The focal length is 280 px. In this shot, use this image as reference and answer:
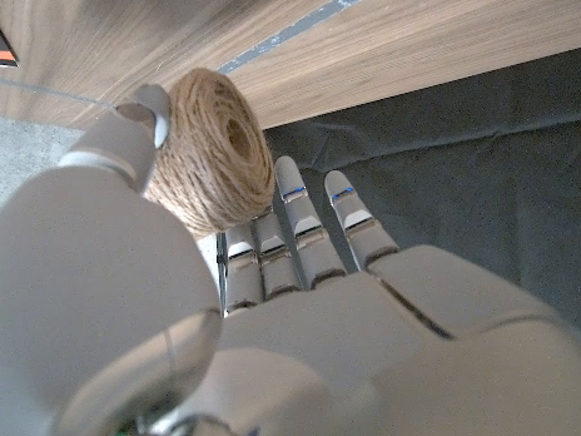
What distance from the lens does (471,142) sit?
1.418 feet

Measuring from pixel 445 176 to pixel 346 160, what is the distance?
0.164m

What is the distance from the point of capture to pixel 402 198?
49.2 cm

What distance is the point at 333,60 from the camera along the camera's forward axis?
0.364m

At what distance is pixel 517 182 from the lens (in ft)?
1.325

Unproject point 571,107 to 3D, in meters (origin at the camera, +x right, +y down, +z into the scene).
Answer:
(0.311, -0.114, 0.375)

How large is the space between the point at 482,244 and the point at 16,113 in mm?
817

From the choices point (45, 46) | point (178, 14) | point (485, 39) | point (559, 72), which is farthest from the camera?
point (559, 72)

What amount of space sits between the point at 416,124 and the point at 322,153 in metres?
0.173

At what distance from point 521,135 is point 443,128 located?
0.085m

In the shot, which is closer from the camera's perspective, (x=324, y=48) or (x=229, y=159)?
(x=229, y=159)

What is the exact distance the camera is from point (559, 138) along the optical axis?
0.381 meters

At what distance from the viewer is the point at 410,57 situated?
1.208 feet

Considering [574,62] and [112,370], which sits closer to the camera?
[112,370]

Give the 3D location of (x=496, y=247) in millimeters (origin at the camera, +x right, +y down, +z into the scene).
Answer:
(267, 37, 419)

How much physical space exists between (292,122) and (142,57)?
1.195 feet

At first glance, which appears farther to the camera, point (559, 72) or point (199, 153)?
point (559, 72)

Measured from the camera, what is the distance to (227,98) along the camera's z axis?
0.123m

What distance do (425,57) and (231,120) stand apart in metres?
0.338

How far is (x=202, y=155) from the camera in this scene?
0.106 m

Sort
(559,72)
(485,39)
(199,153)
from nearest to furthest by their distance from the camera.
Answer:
1. (199,153)
2. (485,39)
3. (559,72)

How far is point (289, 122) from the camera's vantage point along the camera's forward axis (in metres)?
0.617

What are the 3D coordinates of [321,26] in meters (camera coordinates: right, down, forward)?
(0.028, -0.176, 0.294)
